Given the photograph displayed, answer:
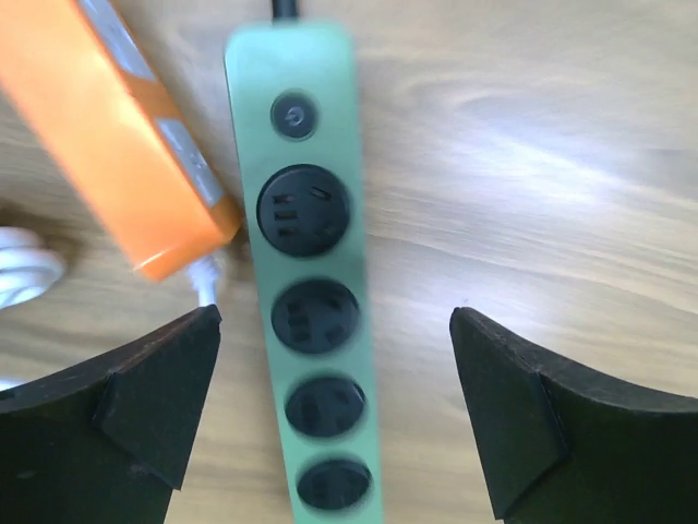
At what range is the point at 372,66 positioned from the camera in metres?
0.188

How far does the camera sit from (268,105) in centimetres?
16.4

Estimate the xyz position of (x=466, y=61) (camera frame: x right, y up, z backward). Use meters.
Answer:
(0.052, 0.093, -0.191)

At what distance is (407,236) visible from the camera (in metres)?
0.211

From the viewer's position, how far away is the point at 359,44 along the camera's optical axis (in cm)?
18.5

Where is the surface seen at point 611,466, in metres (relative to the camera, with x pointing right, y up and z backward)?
(0.038, -0.029, -0.061)

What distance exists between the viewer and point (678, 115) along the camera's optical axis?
0.208 meters

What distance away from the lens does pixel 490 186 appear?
0.209m

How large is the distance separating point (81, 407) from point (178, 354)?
0.041m

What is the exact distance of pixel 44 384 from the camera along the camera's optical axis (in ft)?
0.274

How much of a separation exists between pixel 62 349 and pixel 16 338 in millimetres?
21

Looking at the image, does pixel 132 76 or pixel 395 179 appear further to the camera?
pixel 395 179

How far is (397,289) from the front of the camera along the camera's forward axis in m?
0.219

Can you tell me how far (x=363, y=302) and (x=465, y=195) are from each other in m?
0.074

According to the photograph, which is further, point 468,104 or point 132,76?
point 468,104

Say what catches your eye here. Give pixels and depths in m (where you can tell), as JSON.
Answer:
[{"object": "white cord", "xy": [27, 273]}, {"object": "orange bar", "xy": [120, 142], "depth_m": 0.145}, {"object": "power strip", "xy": [311, 273], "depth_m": 0.183}]

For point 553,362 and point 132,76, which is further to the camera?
point 132,76

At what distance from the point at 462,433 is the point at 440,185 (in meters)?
0.145
